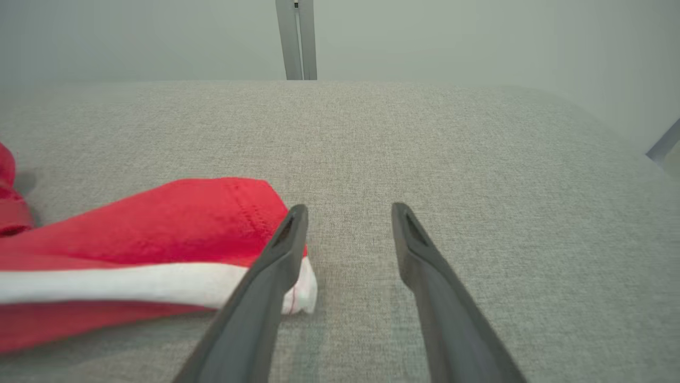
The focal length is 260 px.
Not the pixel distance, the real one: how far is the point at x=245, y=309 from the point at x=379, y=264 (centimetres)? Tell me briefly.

Straight line: 9.4cm.

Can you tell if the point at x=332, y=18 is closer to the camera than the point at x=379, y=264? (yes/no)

No

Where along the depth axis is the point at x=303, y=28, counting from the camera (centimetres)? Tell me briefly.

Roughly 55.4cm.

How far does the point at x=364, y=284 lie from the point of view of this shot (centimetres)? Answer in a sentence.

That's 13.9cm.

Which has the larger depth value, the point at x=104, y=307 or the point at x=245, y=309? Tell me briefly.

The point at x=104, y=307.

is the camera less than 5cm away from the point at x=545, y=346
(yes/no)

No

